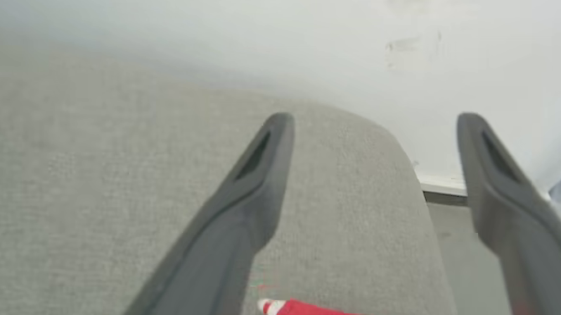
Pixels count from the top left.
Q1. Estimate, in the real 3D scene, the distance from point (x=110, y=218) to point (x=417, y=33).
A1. As the crow flies, point (x=110, y=218) to point (x=417, y=33) is 45.0 centimeters.

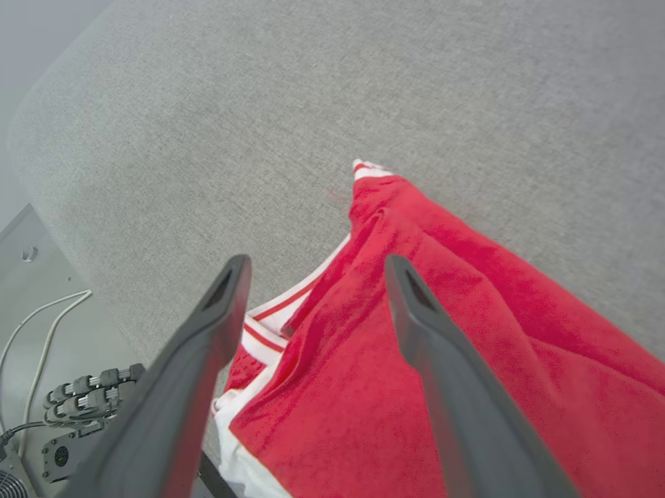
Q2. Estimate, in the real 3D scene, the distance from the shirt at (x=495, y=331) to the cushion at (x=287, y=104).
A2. As the crow flies, the shirt at (x=495, y=331) to the cushion at (x=287, y=104) is 20.6 centimeters.

